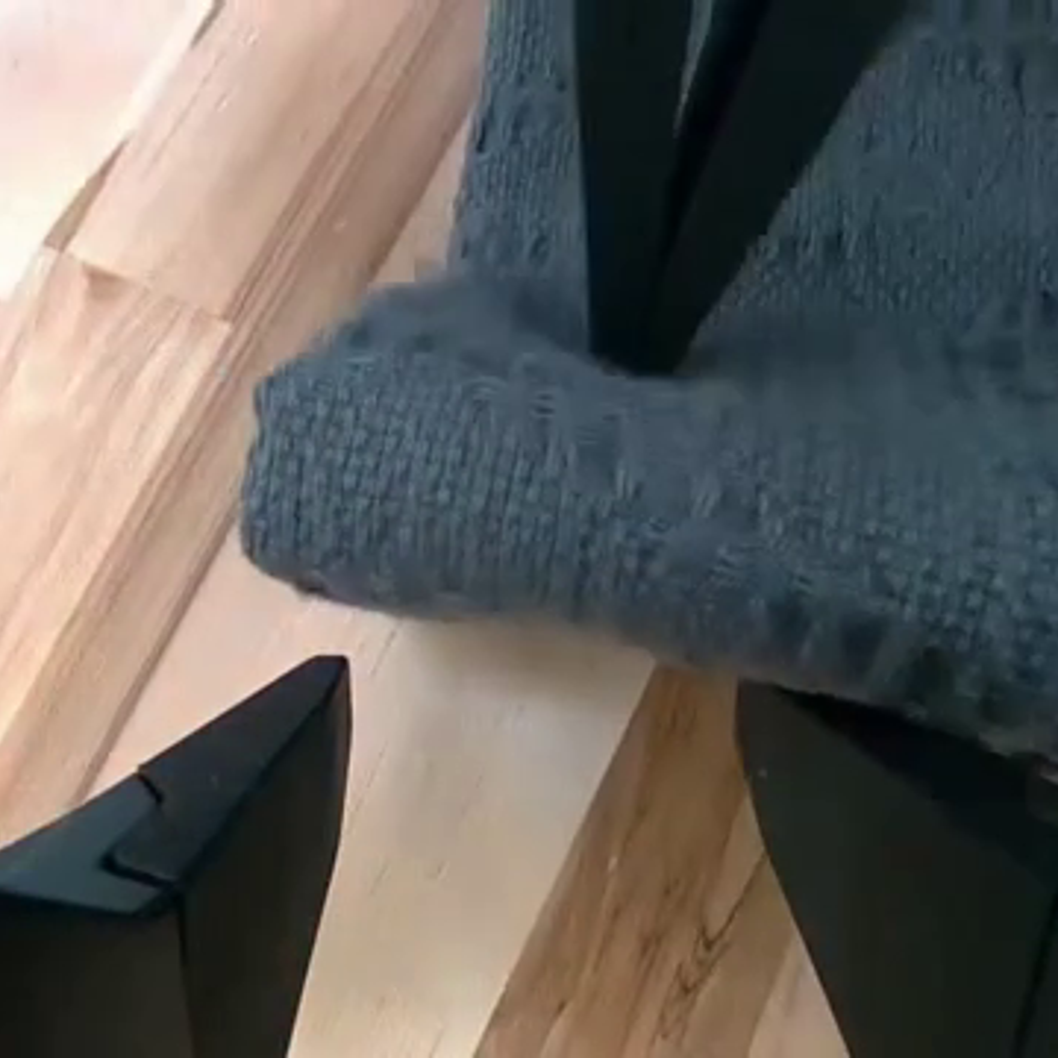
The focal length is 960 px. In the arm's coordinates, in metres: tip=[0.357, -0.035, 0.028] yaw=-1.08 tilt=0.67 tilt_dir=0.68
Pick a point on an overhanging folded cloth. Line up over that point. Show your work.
Overhanging folded cloth: at (1050, 692)
Where the gripper would land: (572, 732)
Error right in the image ≈ 0.046 m
Error up in the image ≈ -0.003 m
Image right, in the arm's axes = (cos(yaw), sin(yaw)) = (cos(-1.08), sin(-1.08)) = (0.471, -0.882)
Image up, in the arm's axes = (-sin(yaw), cos(yaw)) = (0.882, 0.471)
Move = error right · image right + error up · image up = 0.046 · (0.471, -0.882) + (-0.003) · (0.882, 0.471) = (0.019, -0.042) m
New position = tip + move = (0.357, -0.035) + (0.019, -0.042) = (0.376, -0.077) m
Distance to move = √(0.019² + (-0.042)²) = 0.046 m
Lined up already (within 0.02 m)? 0.046 ≥ 0.02, so no
